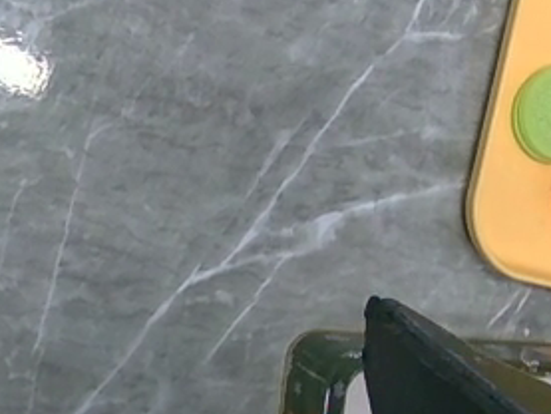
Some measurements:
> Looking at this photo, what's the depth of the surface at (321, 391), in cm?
Approx. 31.9 centimeters
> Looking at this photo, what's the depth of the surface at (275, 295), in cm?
Approx. 34.9 centimeters
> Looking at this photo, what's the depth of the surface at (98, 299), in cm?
Approx. 31.9 centimeters
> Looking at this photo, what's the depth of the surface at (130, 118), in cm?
Approx. 32.0 centimeters
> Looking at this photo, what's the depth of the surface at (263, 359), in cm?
Approx. 34.8 centimeters
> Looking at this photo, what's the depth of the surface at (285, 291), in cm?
Approx. 35.0 centimeters
